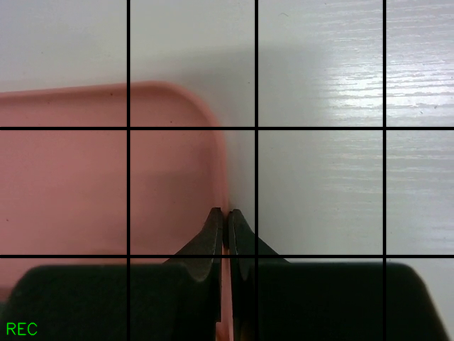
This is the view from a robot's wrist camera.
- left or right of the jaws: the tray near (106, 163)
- left
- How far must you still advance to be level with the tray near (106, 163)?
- ~2.3 cm
